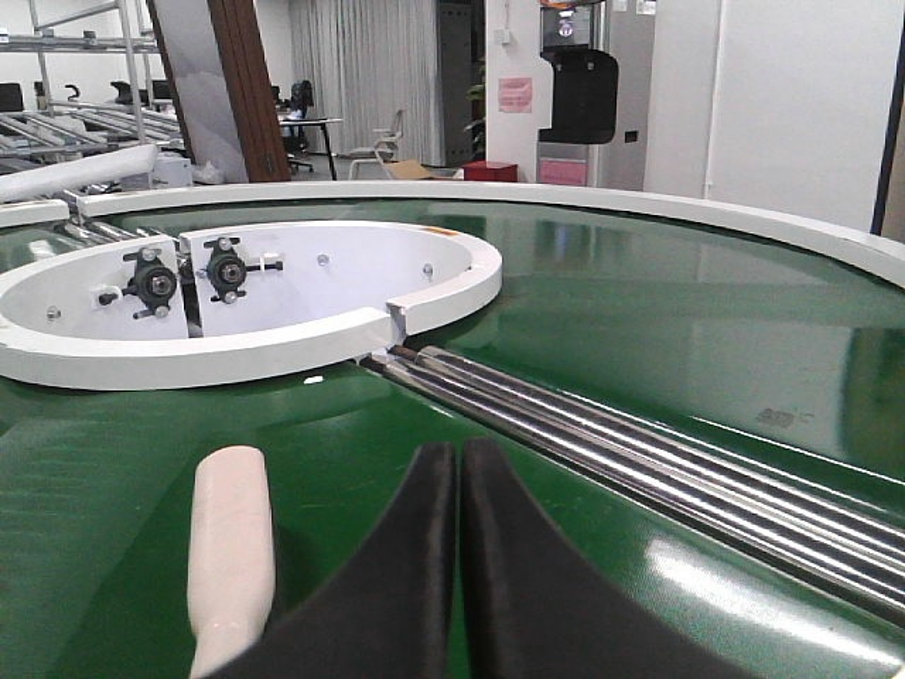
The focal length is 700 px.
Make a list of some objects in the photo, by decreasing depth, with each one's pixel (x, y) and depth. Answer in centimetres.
white cylindrical object: [105, 167], 181.8 cm
black metal valve: [225, 270], 110.2 cm
black metal valve: [153, 282], 102.0 cm
metal rod: [874, 538], 40.9 cm
metal rod: [826, 559], 39.3 cm
white cylindrical object: [231, 559], 31.7 cm

